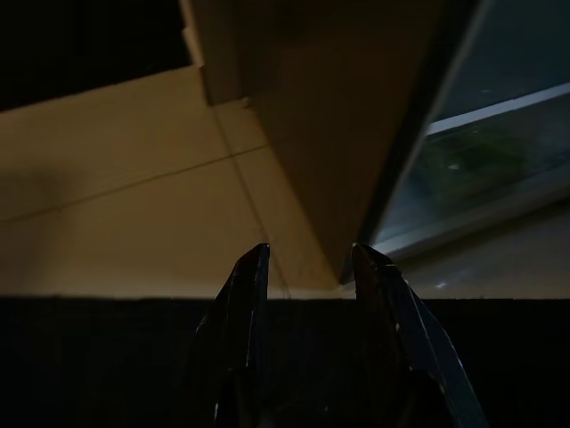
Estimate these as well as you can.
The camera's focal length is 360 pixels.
Q1. The spot at pixel (217, 157) — depth, in cm? Answer in a sentence.
A1. In this image, the depth of the spot at pixel (217, 157) is roughly 73.3 centimetres.

Q2. Seen from the camera, which is farther off, the spot at pixel (378, 258) or the spot at pixel (93, 89)? Answer in a sentence.
A2. Between the spot at pixel (93, 89) and the spot at pixel (378, 258), the one that lies farther from the camera is the spot at pixel (93, 89).

Q3. I need to know which is nearer the camera, the spot at pixel (142, 56) or the spot at pixel (289, 255). Answer in a sentence.
A3. When the spot at pixel (142, 56) and the spot at pixel (289, 255) are compared by distance to the camera, the closer is the spot at pixel (289, 255).

Q4. Please give distance of the spot at pixel (336, 265) from the spot at pixel (217, 157). Give it in cm. Answer in a sentence.
A4. In the real scene, the spot at pixel (336, 265) and the spot at pixel (217, 157) are separated by 34.1 centimetres, point to point.

Q5. For this image, is the spot at pixel (305, 260) less than 100 centimetres away from the camera?
A5. Yes.

